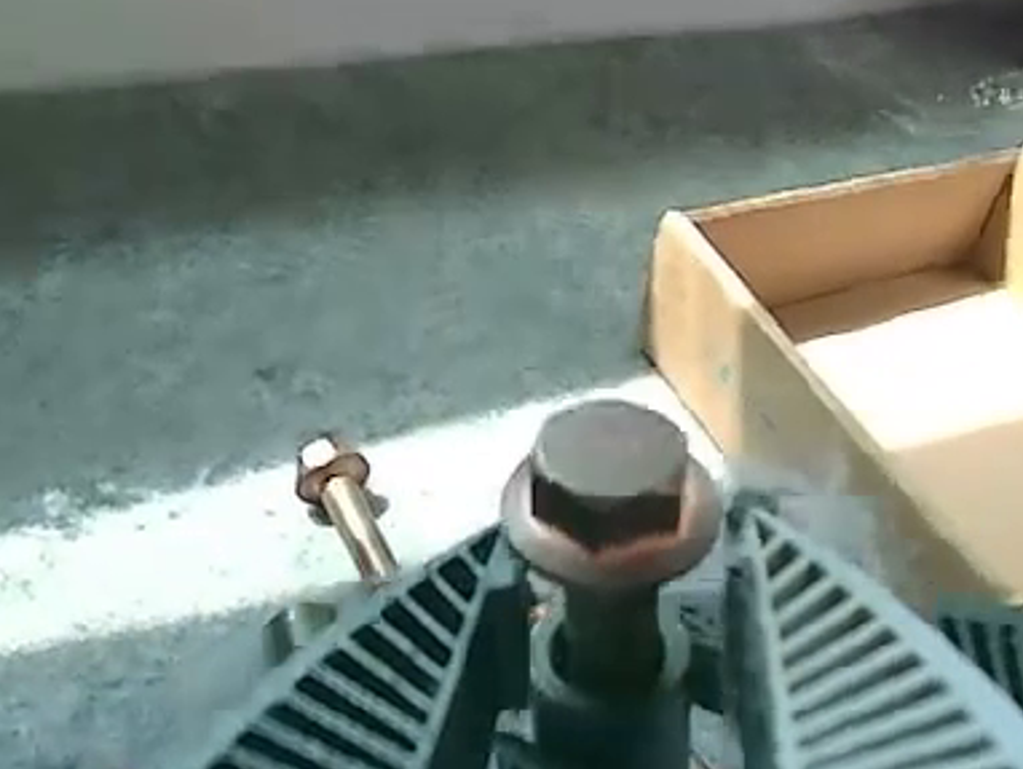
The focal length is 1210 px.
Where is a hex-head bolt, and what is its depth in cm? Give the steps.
Location: (609, 507)
Edge pixels: (503, 501), (678, 575)
Size in the image = √((678 - 503)² + (575 - 501)²) = 190 px
Actual size ≈ 1.8 cm
Distance = focal length × actual size / size in the image = 1210 × 1.8 / 190 = 11.5 cm
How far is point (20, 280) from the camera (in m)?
0.366
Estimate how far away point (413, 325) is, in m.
0.378
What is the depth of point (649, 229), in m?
0.435
